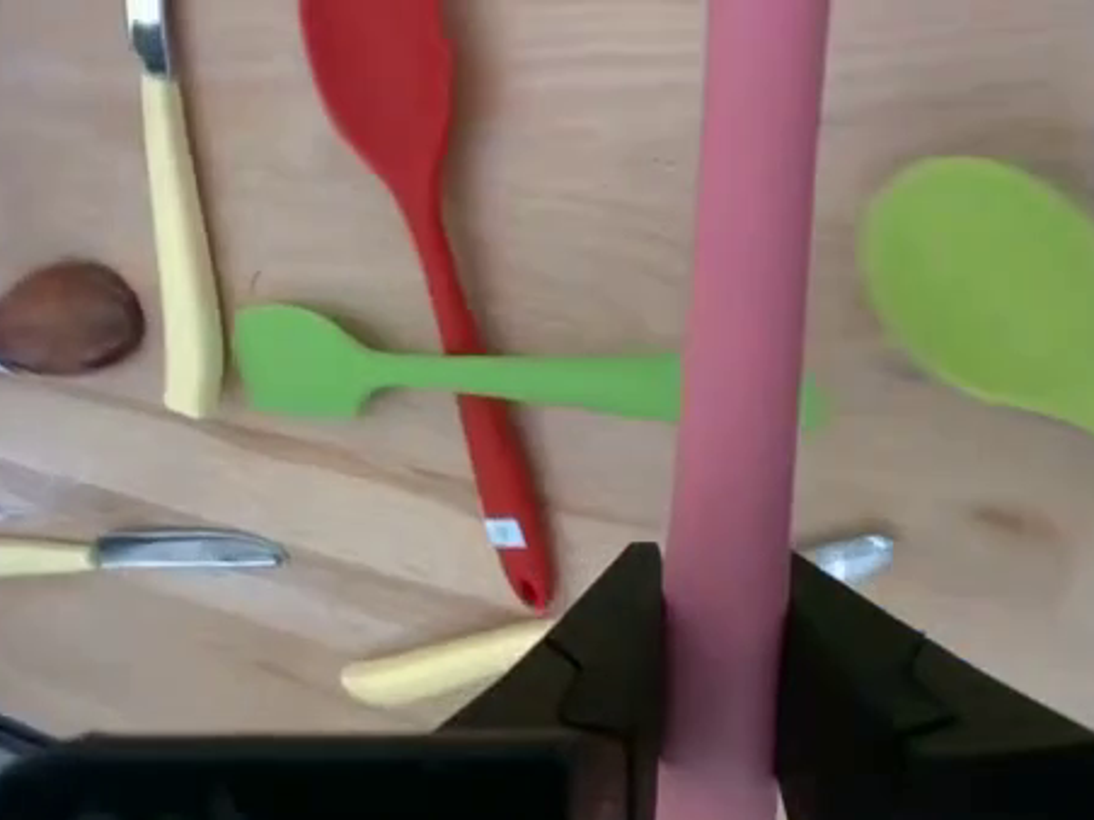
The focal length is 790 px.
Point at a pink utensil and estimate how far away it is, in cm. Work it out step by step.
Position in the image: (741, 315)
Edges: (680, 431), (796, 439)
Size in pixels = sqrt((796 - 680)^2 + (439 - 431)^2) = 116 px
Actual size ≈ 1.2 cm
Distance = focal length * actual size / size in pixels = 790 * 1.2 / 116 = 8.2 cm
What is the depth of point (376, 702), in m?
0.311
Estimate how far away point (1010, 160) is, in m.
0.172
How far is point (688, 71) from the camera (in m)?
0.189
